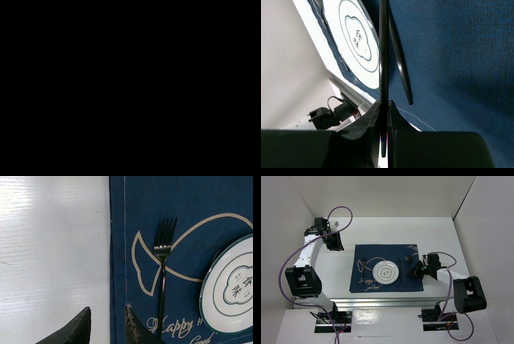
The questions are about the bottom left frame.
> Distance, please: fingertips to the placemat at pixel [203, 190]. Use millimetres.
239
